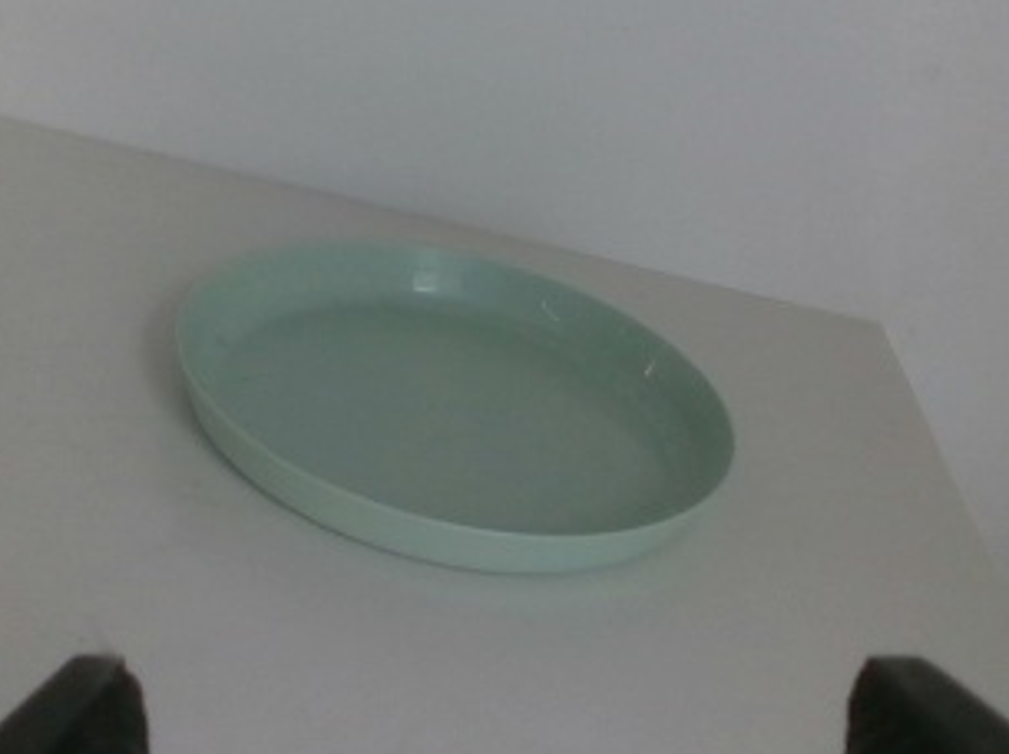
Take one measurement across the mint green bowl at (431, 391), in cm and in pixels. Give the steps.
True size ≈ 18.2 cm
Opposite edges: (177, 334), (720, 482)
Size in the image = √((720 − 177)² + (482 − 334)²) = 563 px
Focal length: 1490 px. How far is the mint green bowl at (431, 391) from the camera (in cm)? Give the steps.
Distance = focal length × true size ÷ size in the image = 1490 × 18.2 ÷ 563 = 48.2 cm
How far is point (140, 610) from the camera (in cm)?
38.0
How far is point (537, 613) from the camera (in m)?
0.415
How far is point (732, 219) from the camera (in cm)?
65.2
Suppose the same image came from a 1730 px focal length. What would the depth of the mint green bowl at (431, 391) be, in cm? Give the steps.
Distance = focal length × true size ÷ size in the image = 1730 × 18.2 ÷ 563 = 55.9 cm
